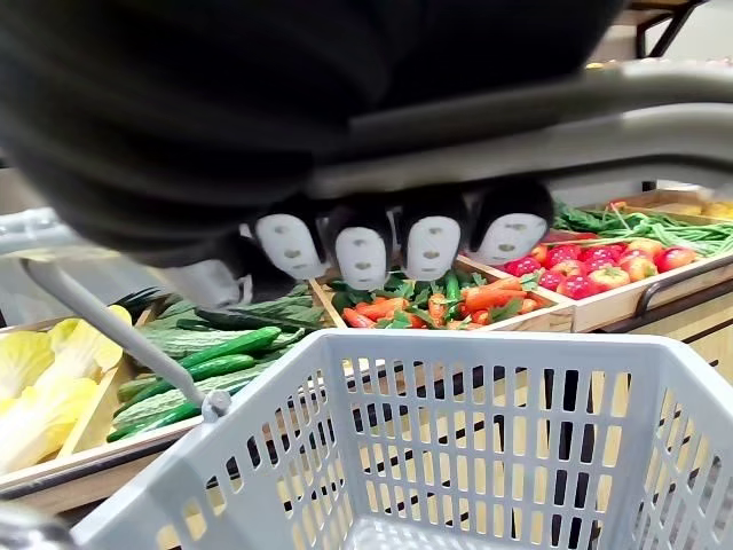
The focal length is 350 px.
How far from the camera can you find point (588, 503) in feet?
0.84

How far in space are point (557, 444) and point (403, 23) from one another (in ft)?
0.99

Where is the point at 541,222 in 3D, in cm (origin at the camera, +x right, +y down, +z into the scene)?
(4.0, -1.4, 7.5)

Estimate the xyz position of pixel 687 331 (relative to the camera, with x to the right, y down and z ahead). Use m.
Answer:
(0.602, 0.079, 0.624)

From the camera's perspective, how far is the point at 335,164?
0.07 m

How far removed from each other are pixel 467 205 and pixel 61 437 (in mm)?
613

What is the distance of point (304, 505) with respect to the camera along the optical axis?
0.26 meters

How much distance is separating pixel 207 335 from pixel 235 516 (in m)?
0.45

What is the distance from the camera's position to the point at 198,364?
0.54 metres

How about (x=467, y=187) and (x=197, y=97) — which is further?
(x=467, y=187)

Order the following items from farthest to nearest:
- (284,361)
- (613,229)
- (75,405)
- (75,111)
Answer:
(613,229)
(75,405)
(284,361)
(75,111)

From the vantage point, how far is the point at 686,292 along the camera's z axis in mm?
611

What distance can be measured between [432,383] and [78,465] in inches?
15.30

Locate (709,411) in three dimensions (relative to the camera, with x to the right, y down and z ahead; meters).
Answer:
(0.176, 0.062, 0.169)

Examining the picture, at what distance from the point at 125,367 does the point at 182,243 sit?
2.141 ft

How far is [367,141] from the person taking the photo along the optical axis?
6.6 centimetres

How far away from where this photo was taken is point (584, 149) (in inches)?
2.55

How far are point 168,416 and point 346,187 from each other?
1.592 feet

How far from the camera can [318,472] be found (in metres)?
0.27

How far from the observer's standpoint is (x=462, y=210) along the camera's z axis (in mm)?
76

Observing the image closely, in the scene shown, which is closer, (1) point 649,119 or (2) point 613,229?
(1) point 649,119

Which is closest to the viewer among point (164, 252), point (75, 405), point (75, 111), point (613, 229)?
point (75, 111)
